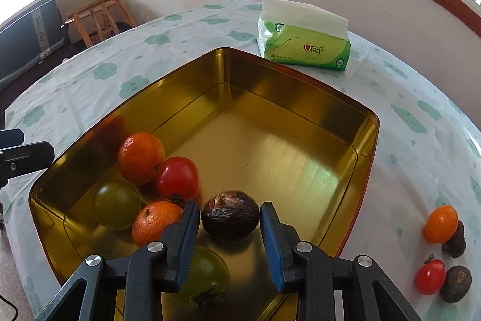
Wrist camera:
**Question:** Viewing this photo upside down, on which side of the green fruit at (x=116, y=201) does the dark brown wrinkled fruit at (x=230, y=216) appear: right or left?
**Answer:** left

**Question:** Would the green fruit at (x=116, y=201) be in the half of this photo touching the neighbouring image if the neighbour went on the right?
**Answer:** no

